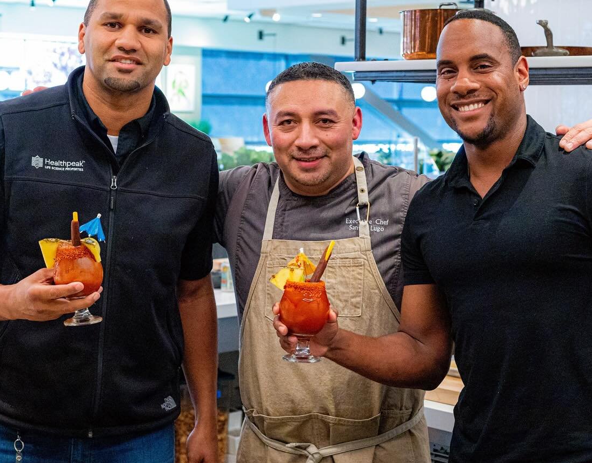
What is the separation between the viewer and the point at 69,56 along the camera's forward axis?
1633 cm

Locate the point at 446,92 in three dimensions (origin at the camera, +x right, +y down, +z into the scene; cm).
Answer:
(33, -31, 202)

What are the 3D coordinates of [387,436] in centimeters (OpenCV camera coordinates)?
(23, 52, 230)

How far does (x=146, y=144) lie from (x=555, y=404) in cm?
111

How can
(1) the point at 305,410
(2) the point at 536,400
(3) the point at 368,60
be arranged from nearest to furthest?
(2) the point at 536,400
(1) the point at 305,410
(3) the point at 368,60

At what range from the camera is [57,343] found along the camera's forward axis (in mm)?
2120

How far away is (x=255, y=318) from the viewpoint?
2.34m

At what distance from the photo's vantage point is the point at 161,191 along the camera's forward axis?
222 cm

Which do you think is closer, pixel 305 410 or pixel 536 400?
pixel 536 400

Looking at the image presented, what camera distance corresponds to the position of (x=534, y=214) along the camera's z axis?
1.88 m

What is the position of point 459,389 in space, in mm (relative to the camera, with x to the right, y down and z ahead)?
(510, 490, 2843)

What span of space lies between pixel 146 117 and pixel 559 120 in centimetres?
271

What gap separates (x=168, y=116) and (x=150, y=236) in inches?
13.3

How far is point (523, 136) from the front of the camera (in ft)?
6.57

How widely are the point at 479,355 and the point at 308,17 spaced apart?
15070mm

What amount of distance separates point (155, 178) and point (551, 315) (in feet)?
3.21

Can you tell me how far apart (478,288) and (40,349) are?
100 centimetres

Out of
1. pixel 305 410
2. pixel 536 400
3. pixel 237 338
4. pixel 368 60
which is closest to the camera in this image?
pixel 536 400

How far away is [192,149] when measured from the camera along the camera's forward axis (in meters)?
2.32

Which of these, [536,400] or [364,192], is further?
[364,192]

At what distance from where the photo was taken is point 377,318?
90.1 inches

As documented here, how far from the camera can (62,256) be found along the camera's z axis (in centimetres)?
181
